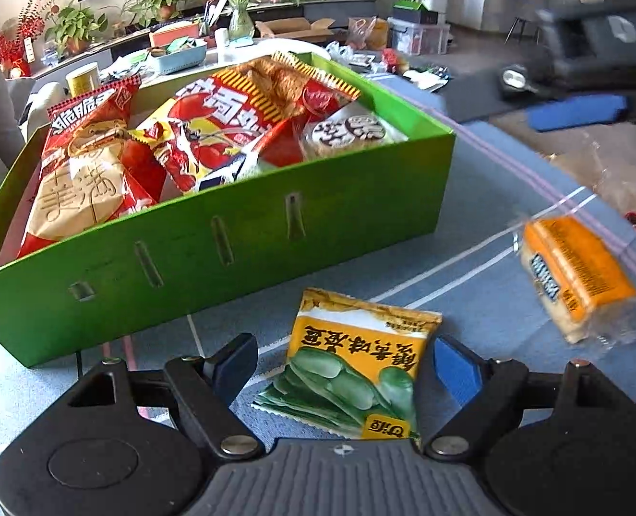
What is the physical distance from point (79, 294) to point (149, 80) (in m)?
0.897

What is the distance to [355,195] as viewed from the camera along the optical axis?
17.4cm

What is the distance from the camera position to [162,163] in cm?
20.2

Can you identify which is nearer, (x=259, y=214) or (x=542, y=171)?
(x=259, y=214)

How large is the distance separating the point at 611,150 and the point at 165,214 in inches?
97.29

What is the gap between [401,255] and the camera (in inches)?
8.10

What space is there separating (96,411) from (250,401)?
91 millimetres

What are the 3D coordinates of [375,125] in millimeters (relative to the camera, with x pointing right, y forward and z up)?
(34, 209, 81)

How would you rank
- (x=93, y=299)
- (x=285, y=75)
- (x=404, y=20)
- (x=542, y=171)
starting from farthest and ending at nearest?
(x=404, y=20) > (x=542, y=171) > (x=285, y=75) > (x=93, y=299)

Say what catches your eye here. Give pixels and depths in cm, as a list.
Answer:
- yellow-green packet (353, 367): 14.3 cm

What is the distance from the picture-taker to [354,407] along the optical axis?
133 millimetres

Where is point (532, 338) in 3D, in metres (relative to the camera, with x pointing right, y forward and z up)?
(0.110, 0.160, -0.042)

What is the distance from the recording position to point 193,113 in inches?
7.96

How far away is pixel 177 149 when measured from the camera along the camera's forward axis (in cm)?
20.2

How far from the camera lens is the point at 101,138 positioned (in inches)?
8.22

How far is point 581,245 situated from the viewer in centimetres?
15.8

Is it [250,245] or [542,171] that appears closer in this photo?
[250,245]

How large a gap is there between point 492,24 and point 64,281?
465.4 cm
